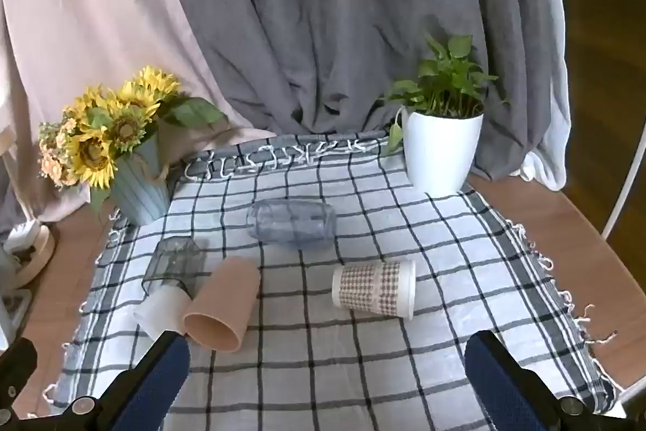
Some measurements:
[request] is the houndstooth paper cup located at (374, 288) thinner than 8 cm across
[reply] Yes.
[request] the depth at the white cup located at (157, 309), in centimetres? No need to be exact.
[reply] About 36 cm from the camera.
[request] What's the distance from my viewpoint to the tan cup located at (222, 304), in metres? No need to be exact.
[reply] Its depth is about 0.35 m.
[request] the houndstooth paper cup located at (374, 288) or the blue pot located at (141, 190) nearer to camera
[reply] Looks like the houndstooth paper cup.
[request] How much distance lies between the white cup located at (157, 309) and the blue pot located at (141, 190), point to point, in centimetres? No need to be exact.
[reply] About 27 cm apart.
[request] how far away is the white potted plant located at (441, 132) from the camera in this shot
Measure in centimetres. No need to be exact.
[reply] 48 cm or so.
